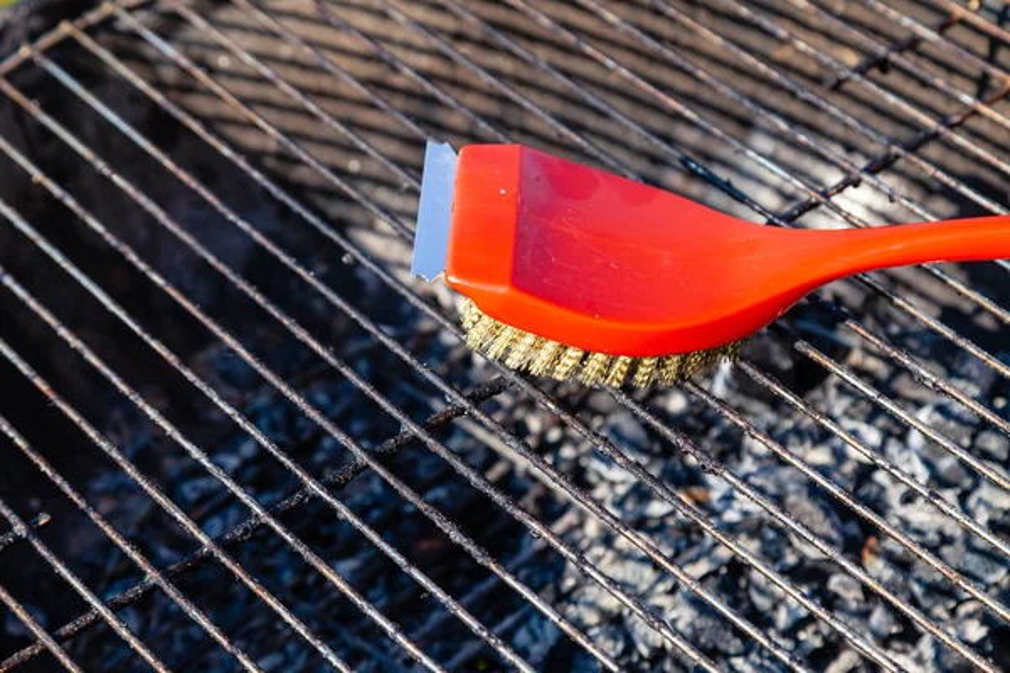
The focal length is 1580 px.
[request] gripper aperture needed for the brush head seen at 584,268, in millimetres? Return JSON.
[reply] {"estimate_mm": 77}
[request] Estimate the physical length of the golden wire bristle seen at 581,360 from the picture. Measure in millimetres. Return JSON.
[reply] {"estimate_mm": 104}
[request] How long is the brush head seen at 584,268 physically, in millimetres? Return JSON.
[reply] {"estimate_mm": 137}
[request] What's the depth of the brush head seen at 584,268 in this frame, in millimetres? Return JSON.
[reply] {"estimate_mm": 589}
